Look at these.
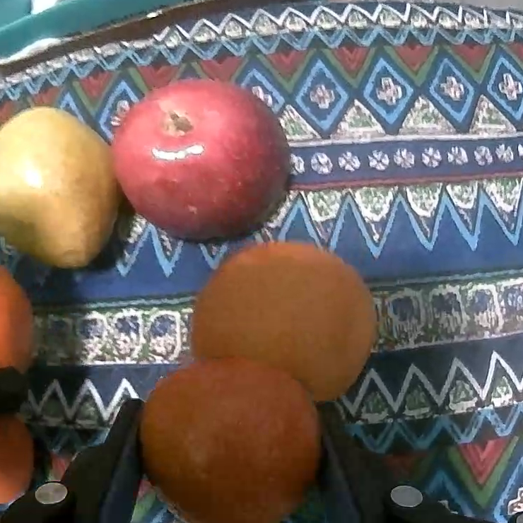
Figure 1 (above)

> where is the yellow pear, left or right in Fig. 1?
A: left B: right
A
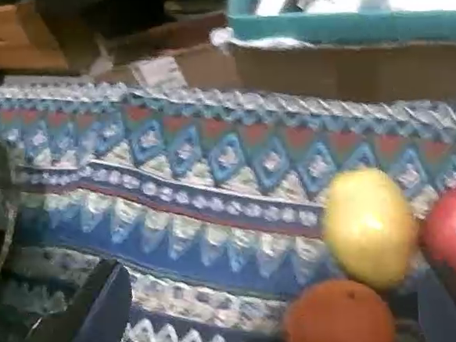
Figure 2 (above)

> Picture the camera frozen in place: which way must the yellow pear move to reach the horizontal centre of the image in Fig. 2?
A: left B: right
A
